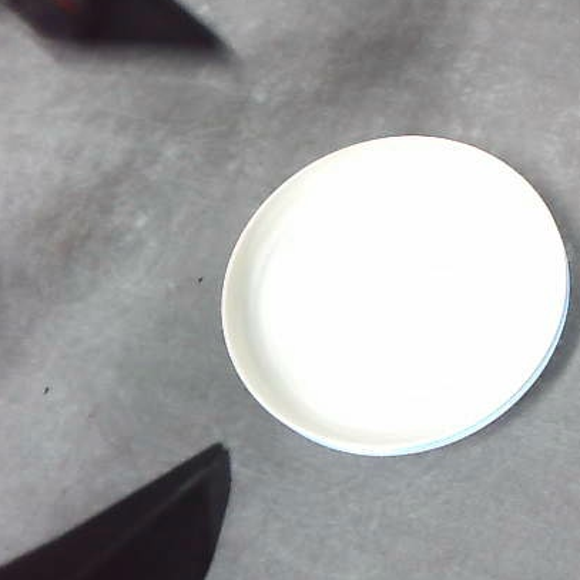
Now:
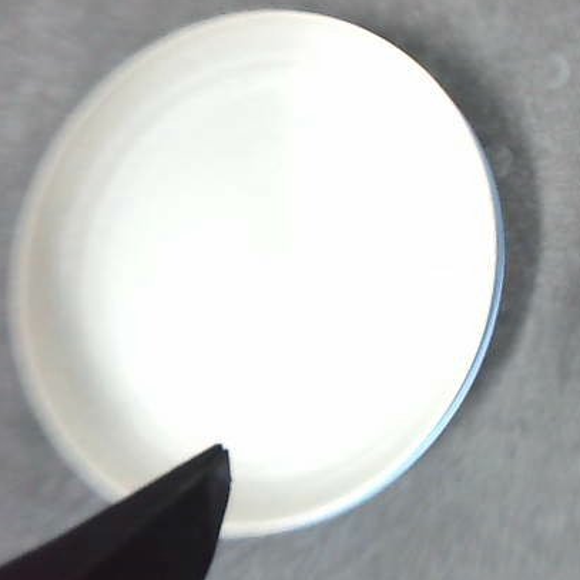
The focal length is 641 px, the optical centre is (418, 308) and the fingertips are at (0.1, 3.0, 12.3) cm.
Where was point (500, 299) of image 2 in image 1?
[561, 333]
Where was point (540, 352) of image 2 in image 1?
out of view
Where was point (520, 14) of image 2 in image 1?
out of view
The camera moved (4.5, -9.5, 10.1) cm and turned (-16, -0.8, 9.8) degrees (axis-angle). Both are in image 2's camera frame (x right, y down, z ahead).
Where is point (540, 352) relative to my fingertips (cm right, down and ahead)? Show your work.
In image 1: out of view, so can't triangulate
Depth by eye ≈ 24.9 cm
Right of the camera = (x - centre x) * depth / focal length = (540 - 418) * 24.9 / 641 = 4.7 cm
Down from the camera = (y - centre y) * depth / focal length = (352 - 308) * 24.9 / 641 = 1.7 cm
From the fingertips = (right, down, depth) - fingertips = (4.7, 1.7, 24.9) - (0.1, 3.0, 12.3) = (4.6, -1.3, 12.6) cm
Would closing now pinch that exact spot? no
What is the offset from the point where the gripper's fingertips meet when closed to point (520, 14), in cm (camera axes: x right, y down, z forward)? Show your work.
In image 1: out of view, so can't triangulate
Depth by eye ≈ 27.5 cm
Right of the camera = (x - centre x) * depth / focal length = (520 - 418) * 27.5 / 641 = 4.4 cm
Down from the camera = (y - centre y) * depth / focal length = (14 - 308) * 27.5 / 641 = -12.6 cm
From the fingertips = (right, down, depth) - fingertips = (4.4, -12.6, 27.5) - (0.1, 3.0, 12.3) = (4.3, -15.6, 15.2) cm
Would closing now pinch that exact spot? no
